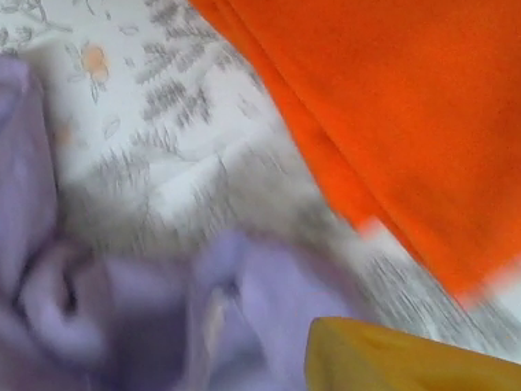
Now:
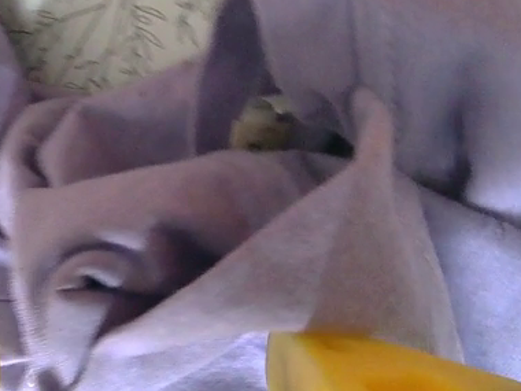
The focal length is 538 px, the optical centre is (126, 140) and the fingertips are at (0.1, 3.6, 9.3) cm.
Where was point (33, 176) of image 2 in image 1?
[67, 293]
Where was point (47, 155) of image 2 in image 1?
[78, 283]
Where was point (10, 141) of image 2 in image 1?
[52, 263]
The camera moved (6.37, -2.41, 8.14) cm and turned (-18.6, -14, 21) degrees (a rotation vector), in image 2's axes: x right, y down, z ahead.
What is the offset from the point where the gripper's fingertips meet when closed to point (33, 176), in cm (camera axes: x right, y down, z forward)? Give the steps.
Same point in image 1: (67, 293)
Lens distortion: small
Without the rotation = (67, 293) rotated by (18.6, 14, -21) degrees = (223, 105)
Disparity in x = 223 - 33 = 190 px
Pixels from centre = 223 - 126 = 97 px
Depth = (focal length · move right - pixels from centre · move ahead) / disparity = (538 · 6.37 - 97 · 8.14) / 190 = (3427.06 - 789.58) / 190 = 2637.48 / 190 = 13.9 cm
Right of the camera = (x - centre x) · depth / focal length = (33 - 126) · 13.9 / 538 = -2.4 cm
Down from the camera = (y - centre y) · depth / focal length = (176 - 140) · 13.9 / 538 = 0.9 cm
From the fingertips = (right, down, depth) - fingertips = (-2.4, 0.9, 13.9) - (0.1, 3.6, 9.3) = (-2.5, -2.7, 4.6) cm
Between the fingers? no
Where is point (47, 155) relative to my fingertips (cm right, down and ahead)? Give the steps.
Same point in image 1: (78, 283)
Lens distortion: small
Without the rotation = (78, 283) rotated by (18.6, 14, -21) degrees = (230, 92)
Disparity in x = 230 - 47 = 183 px
Pixels from centre = 230 - 126 = 104 px
Depth = (focal length · move right - pixels from centre · move ahead) / disparity = (538 · 6.37 - 104 · 8.14) / 183 = (3427.06 - 846.56) / 183 = 2580.5 / 183 = 14.1 cm
Right of the camera = (x - centre x) · depth / focal length = (47 - 126) · 14.1 / 538 = -2.1 cm
Down from the camera = (y - centre y) · depth / focal length = (155 - 140) · 14.1 / 538 = 0.4 cm
From the fingertips = (right, down, depth) - fingertips = (-2.1, 0.4, 14.1) - (0.1, 3.6, 9.3) = (-2.2, -3.2, 4.8) cm
Between the fingers? no
